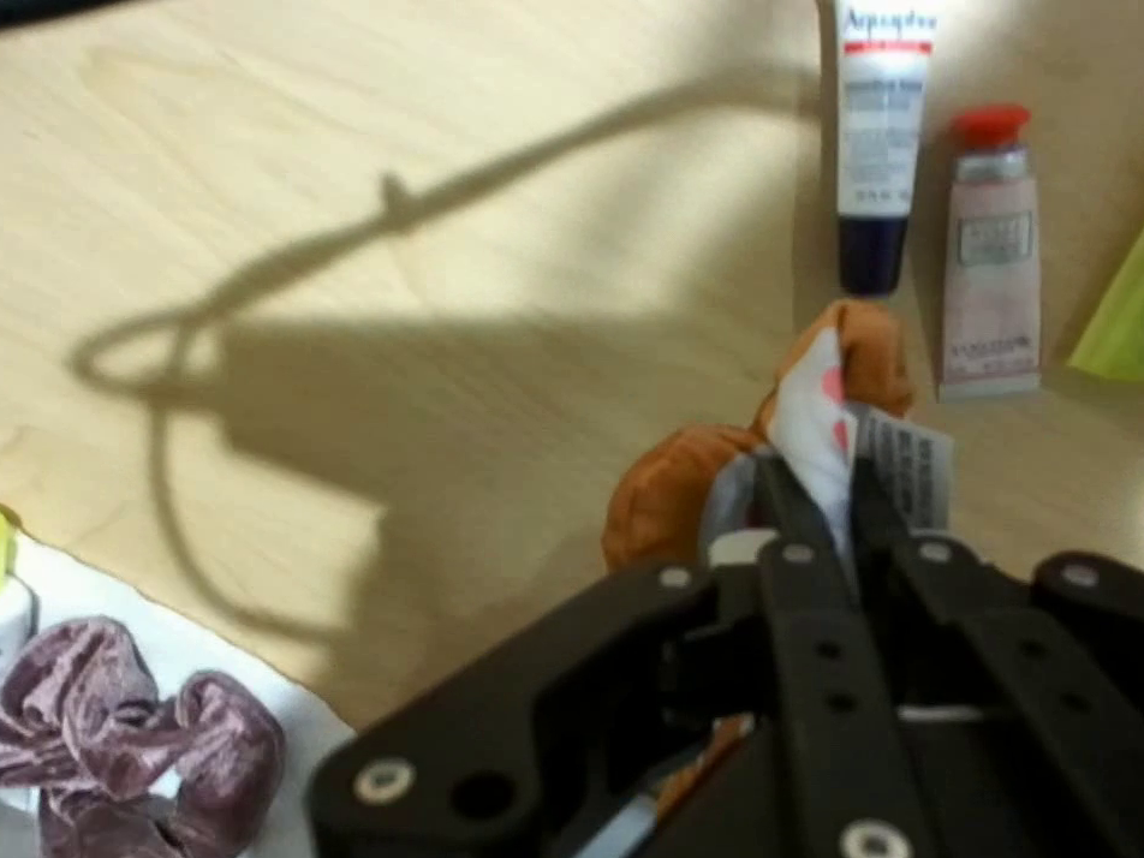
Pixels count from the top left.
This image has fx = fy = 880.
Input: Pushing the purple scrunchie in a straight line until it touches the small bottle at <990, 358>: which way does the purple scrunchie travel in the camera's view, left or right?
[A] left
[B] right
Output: B
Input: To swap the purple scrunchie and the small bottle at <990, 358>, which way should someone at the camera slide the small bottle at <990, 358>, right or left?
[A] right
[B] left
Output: B
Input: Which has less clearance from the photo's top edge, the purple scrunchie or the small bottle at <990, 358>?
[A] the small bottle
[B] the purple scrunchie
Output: A
